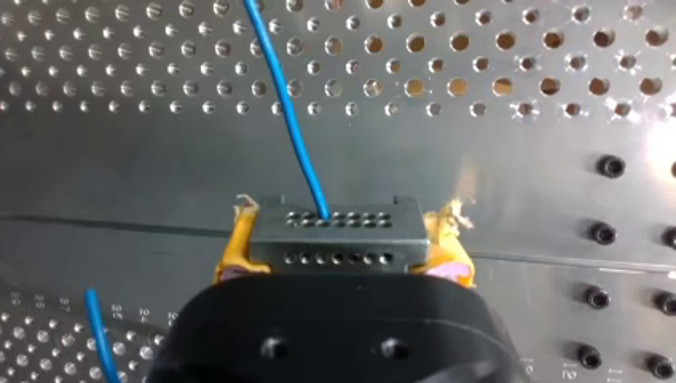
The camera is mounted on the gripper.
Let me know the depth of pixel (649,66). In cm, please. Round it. 20 cm
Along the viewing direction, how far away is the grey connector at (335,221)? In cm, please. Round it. 12 cm
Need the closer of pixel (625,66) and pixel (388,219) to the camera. pixel (388,219)
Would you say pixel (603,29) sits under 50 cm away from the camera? yep
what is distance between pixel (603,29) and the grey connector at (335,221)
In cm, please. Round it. 16 cm
